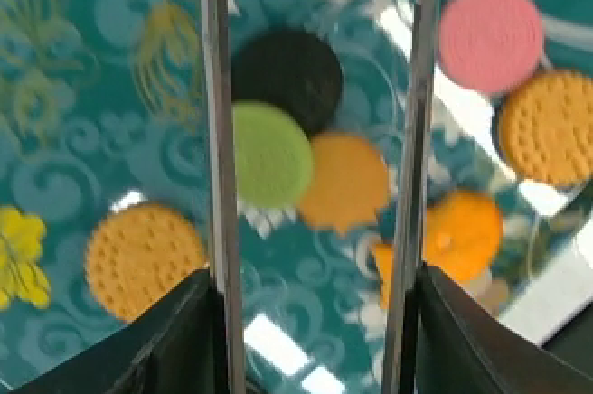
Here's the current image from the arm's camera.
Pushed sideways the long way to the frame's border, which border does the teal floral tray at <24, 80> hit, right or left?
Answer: right
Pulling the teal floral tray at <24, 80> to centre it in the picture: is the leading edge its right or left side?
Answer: right
